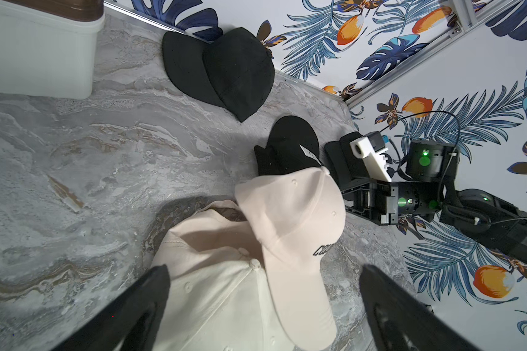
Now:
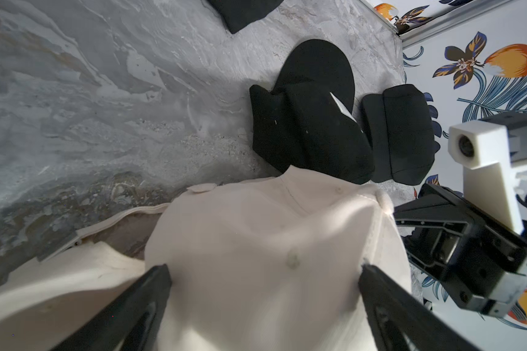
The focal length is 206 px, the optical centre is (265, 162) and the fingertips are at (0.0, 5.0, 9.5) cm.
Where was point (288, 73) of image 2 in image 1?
[273, 137]
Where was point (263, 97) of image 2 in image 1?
[261, 152]
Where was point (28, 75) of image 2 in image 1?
[161, 155]
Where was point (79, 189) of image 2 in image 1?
[182, 204]
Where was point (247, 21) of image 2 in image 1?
[248, 115]
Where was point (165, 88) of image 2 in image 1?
[213, 153]
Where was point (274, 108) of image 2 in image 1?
[267, 156]
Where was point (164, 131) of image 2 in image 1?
[214, 175]
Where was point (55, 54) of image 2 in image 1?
[170, 145]
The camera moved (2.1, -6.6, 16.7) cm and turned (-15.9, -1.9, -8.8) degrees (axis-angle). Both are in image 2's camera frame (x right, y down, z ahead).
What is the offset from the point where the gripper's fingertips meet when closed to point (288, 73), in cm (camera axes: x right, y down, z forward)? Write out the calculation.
Same point in image 1: (273, 137)
Lens distortion: small
Corrected for the turn = (273, 137) rotated by (15.9, 1.9, 8.8) degrees = (289, 78)
Disparity in y = 78 - 73 = 5 px, too small to triangulate
Estimated depth ≈ 28.3 cm
Right of the camera ≈ 3.2 cm
Down from the camera ≈ -11.4 cm
Offset = (right, down, depth) - fingertips = (3.2, -11.4, 28.3) - (0.0, 5.0, 9.5) = (3.2, -16.4, 18.8) cm
Between the fingers? no
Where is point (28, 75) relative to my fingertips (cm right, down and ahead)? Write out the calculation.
Same point in image 1: (161, 155)
Lens distortion: small
Corrected for the turn = (161, 155) rotated by (15.9, 1.9, 8.8) degrees = (170, 80)
Disparity in x = 170 - 28 = 142 px
Pixels from centre = 170 - 265 = -95 px
Depth = (focal length × move right - pixels from centre × move ahead) / disparity = (206 × 2.1 - (-95) × 16.7) / 142 = (432.6 - (-1586.5)) / 142 = 2019.1 / 142 = 14.2 cm
Right of the camera ≈ -16.4 cm
Down from the camera ≈ -5.6 cm
Offset = (right, down, depth) - fingertips = (-16.4, -5.6, 14.2) - (0.0, 5.0, 9.5) = (-16.4, -10.6, 4.7) cm
Between the fingers? no
